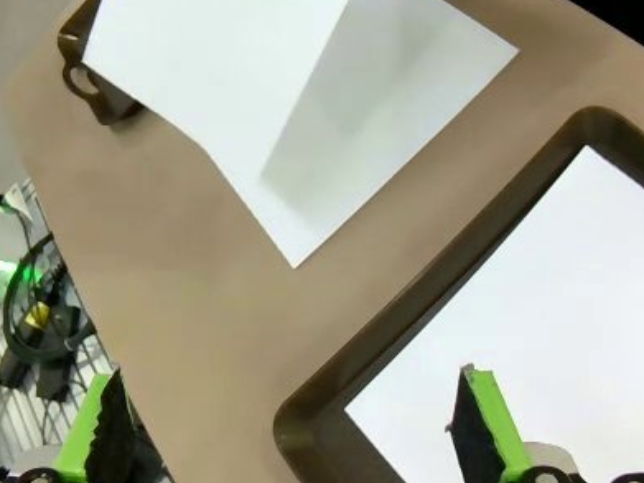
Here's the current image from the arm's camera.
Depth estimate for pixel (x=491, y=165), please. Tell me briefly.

Pixel (x=491, y=165) appears at a camera distance of 19.7 in.

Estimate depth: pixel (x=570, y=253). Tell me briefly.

The z-distance from the camera to pixel (x=570, y=253) is 17.4 in.

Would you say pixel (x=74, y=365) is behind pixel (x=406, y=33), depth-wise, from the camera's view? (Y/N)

Y

